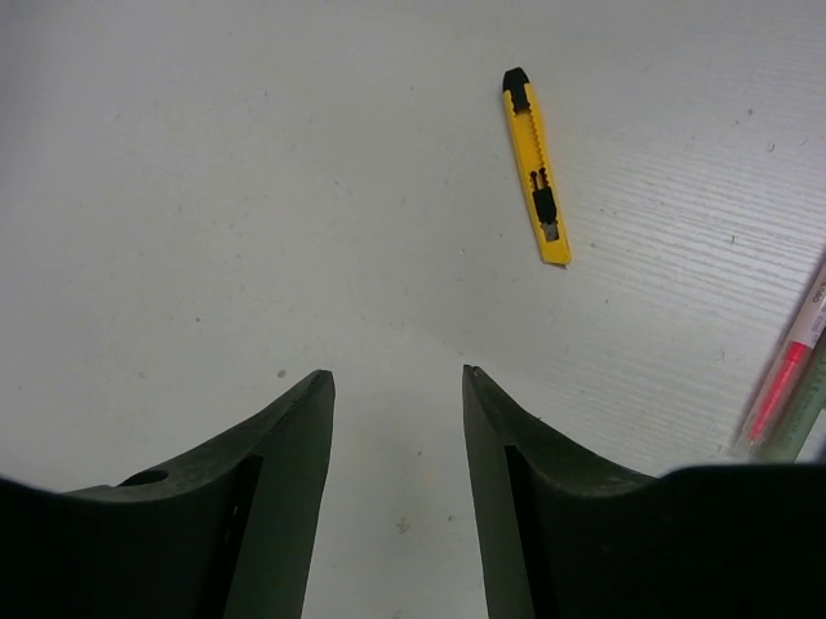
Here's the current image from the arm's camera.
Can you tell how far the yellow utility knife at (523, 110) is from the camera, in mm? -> Approx. 256 millimeters
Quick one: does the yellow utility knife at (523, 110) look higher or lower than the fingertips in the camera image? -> Higher
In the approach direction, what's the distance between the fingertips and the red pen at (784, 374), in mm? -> Approx. 36 millimeters
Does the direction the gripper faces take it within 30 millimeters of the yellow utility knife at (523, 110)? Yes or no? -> No
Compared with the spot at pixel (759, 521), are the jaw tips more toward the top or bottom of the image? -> Top
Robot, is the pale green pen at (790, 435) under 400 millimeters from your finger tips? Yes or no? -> Yes
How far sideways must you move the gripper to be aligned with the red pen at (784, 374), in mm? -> 162 millimeters to the right
